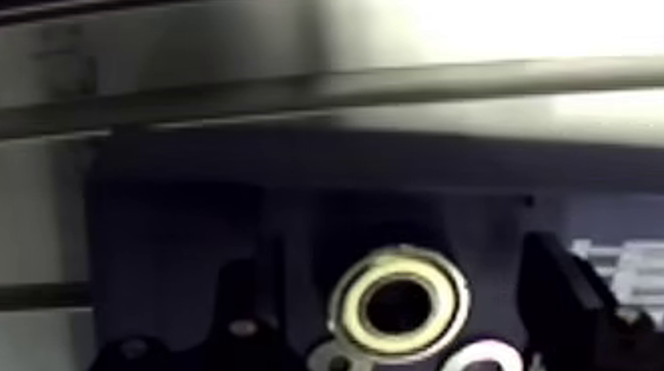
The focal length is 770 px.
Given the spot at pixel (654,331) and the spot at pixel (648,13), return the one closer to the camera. spot at pixel (654,331)
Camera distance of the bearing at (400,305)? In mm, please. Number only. 186
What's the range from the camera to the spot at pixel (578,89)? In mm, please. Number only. 184
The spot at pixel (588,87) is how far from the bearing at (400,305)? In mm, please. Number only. 72
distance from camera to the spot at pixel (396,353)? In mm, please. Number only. 189
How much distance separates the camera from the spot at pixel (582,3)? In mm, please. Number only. 173
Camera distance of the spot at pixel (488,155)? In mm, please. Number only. 172
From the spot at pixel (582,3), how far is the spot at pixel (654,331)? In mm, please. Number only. 81
